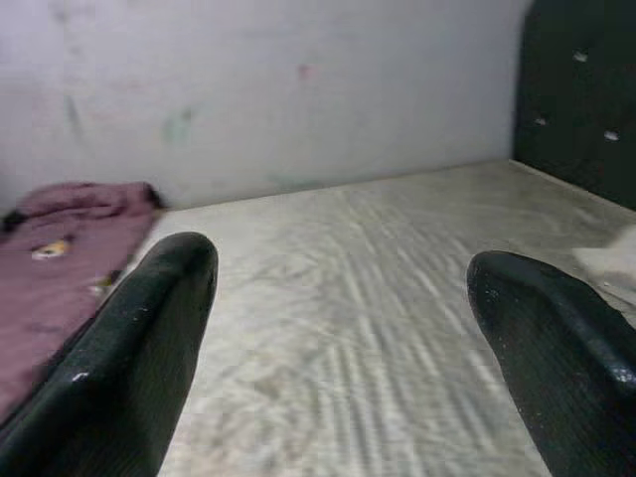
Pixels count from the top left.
By what amount is the point at x=326, y=289 deeper than the point at x=499, y=320?

approximately 73.8 cm

By what amount is the point at x=443, y=351 deeper than the point at x=151, y=282?

approximately 56.2 cm

By what amount is the point at x=223, y=337 deeper than the point at x=174, y=378?

approximately 65.3 cm

i need the depth for the point at x=314, y=351

approximately 67.0 cm

What's the distance between the point at x=151, y=282 and the point at x=174, y=378?

approximately 1.9 cm

What is the Euclidean distance between the point at x=314, y=351 and the point at x=443, y=351?

approximately 20.7 cm

Estimate the true distance between the point at x=499, y=320 and the point at x=223, y=337.

approximately 69.7 cm

